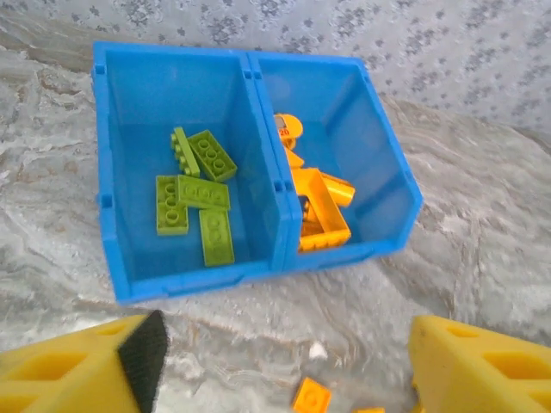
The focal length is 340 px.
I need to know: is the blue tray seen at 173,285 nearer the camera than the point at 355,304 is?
Yes.
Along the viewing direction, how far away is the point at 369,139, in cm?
The point at 369,139 has a depth from the camera of 41.3 centimeters.
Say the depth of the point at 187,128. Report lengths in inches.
The point at 187,128 is at a depth of 17.0 inches.
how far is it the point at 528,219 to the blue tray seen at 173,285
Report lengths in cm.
The distance separating the point at 528,219 and the blue tray seen at 173,285 is roughly 57.4 centimeters.
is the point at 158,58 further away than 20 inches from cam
No.
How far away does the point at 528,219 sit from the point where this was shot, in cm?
Seen from the camera, the point at 528,219 lies at a depth of 55.9 centimeters.
